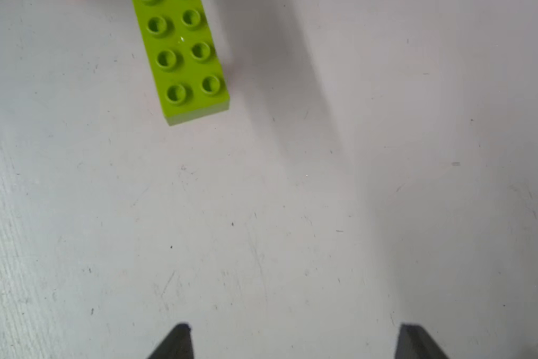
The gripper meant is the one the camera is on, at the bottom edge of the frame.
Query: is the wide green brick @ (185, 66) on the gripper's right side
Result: no
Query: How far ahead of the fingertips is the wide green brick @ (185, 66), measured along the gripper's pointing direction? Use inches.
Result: 4.2 inches
